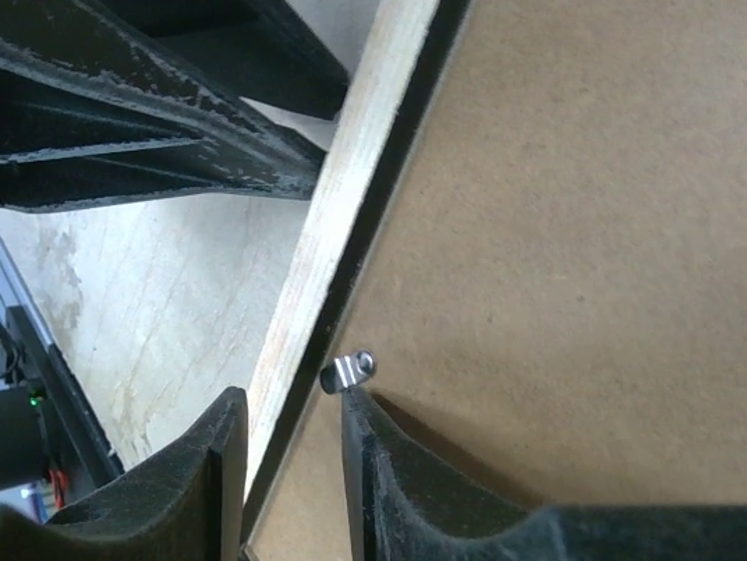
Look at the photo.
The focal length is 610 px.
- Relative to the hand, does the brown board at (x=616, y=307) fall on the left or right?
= right
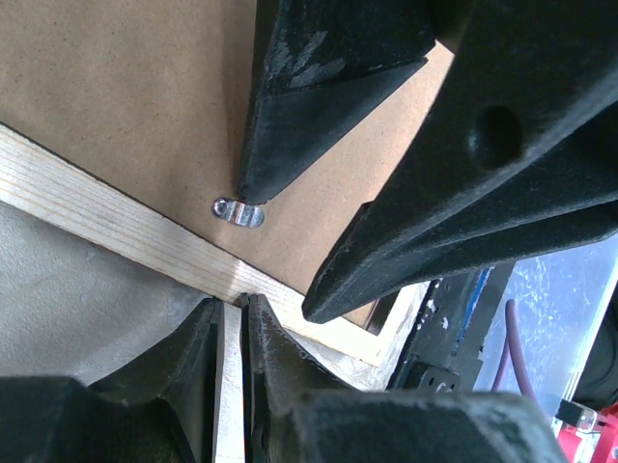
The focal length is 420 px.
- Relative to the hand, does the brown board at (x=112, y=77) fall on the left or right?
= left
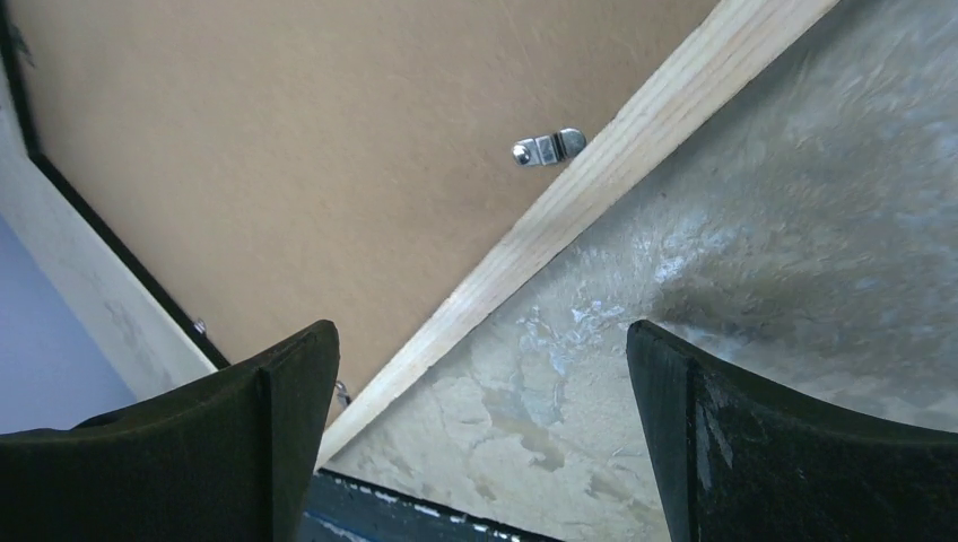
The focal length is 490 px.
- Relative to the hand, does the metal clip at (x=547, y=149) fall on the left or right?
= right
